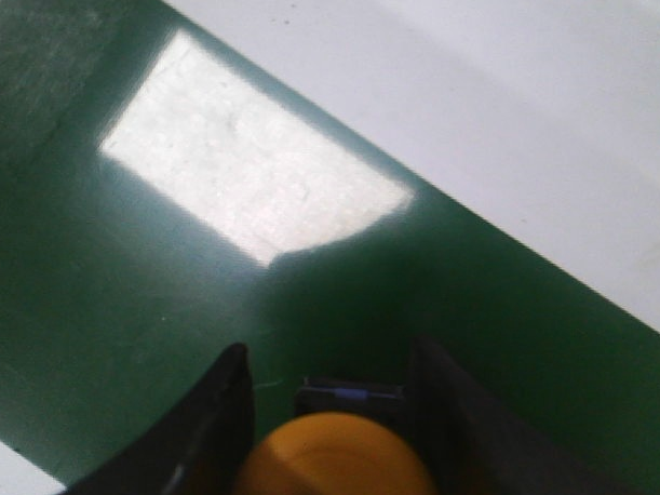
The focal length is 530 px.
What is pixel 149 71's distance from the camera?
0.589 ft

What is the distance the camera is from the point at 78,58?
0.590 ft

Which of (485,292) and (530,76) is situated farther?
(530,76)

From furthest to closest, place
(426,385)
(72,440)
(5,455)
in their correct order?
(5,455), (72,440), (426,385)

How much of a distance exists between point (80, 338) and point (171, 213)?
0.050 m

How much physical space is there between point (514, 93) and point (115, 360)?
0.206m

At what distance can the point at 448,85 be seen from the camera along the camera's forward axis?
0.824ft

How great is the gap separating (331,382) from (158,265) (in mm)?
83

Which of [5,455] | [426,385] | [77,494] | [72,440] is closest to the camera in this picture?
[77,494]

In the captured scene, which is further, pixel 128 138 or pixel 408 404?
pixel 128 138

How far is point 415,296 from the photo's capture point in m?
0.172

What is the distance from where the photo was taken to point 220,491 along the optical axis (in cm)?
8.6

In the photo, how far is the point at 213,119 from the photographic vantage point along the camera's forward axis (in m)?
0.179

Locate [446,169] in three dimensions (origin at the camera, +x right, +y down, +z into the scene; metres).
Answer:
(0.055, -0.037, 0.249)

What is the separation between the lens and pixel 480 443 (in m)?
0.075

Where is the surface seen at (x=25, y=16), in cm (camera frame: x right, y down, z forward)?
(-10.4, -7.9, 18.0)

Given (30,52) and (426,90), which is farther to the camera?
(426,90)

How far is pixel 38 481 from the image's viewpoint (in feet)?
0.791

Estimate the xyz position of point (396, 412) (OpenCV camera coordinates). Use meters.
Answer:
(0.014, 0.035, 0.114)

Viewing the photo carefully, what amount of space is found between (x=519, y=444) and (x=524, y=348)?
0.103 m

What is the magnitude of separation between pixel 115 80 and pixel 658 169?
0.237 metres

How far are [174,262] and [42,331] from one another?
4.8cm

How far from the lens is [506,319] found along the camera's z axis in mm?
172
